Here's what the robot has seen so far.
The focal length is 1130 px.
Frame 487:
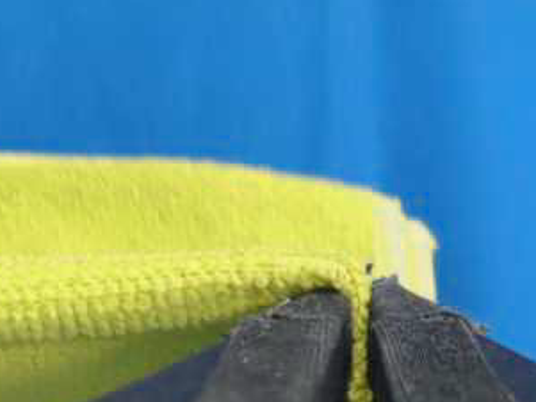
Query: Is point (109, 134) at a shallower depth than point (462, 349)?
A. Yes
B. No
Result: B
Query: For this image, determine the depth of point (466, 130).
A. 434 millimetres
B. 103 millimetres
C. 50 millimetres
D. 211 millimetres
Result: D
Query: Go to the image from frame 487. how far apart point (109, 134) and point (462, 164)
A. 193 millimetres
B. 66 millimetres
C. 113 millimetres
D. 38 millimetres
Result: B
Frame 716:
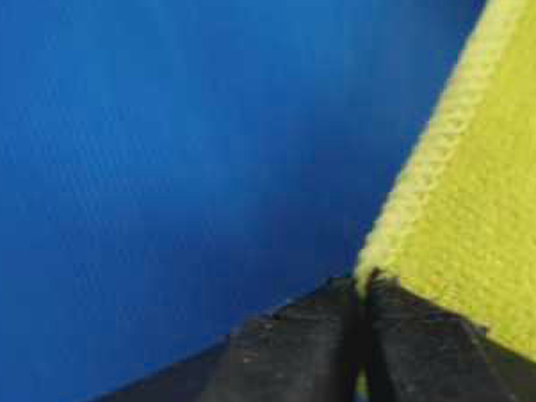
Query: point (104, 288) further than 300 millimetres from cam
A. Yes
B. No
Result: B
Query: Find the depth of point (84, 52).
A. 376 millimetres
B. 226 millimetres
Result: B
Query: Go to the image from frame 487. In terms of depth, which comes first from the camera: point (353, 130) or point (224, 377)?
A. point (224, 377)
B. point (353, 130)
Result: A
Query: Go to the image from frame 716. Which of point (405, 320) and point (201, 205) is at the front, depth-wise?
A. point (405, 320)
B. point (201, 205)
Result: A
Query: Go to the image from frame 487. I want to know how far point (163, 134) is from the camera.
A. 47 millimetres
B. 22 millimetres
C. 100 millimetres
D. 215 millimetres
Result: D
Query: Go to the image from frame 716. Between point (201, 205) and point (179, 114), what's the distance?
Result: 19 millimetres
